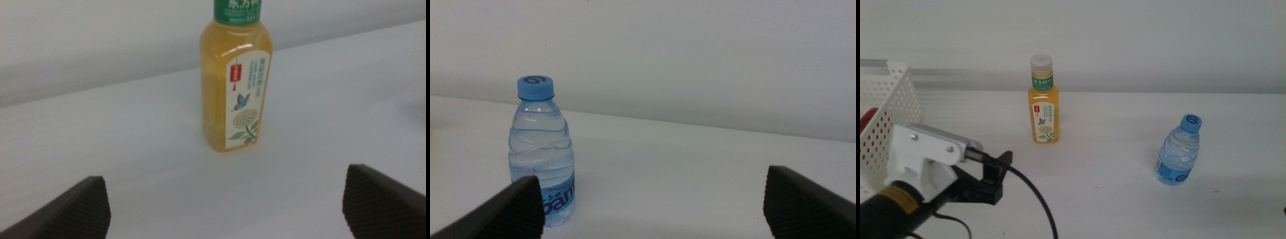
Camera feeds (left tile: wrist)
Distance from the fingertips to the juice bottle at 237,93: 0.176 m.
